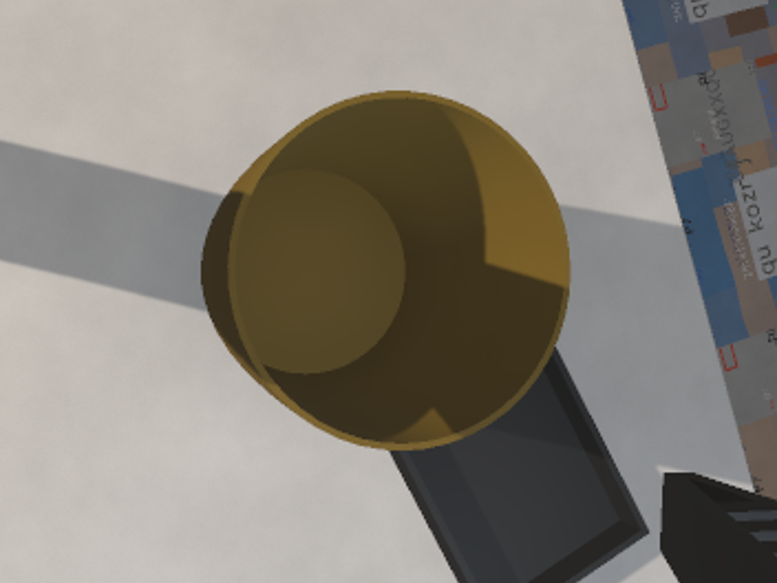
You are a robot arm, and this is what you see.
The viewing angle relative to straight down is 18 degrees.
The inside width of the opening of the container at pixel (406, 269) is 0.102m.
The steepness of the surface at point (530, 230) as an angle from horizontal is 90 degrees.
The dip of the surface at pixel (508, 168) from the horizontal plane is 90 degrees.
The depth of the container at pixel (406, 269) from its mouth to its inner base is 0.132m.
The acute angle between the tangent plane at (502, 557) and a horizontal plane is 0 degrees.
